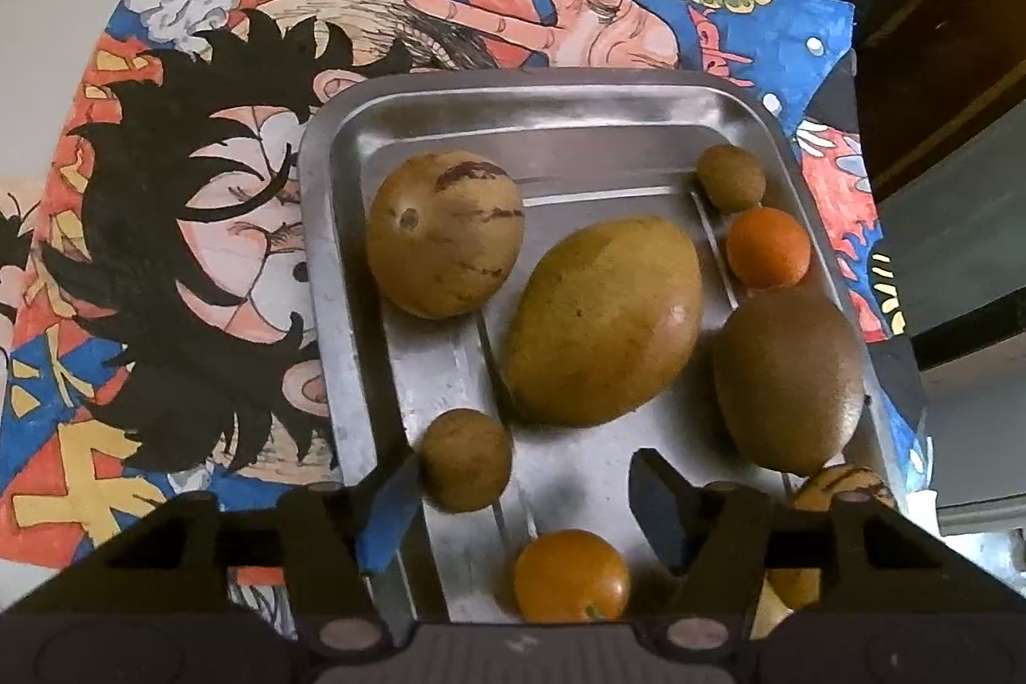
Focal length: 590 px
Sweeping the gripper from the image's left edge toward its right edge, which object does it meet first, the mango or the striped melon?
the striped melon
Suppose the kiwi is moved to where the striped melon now sits. Which way does it go in the image, right or left?
left
Trimming one side off the image so that the kiwi is cut out, which side goes, the left or right?
right
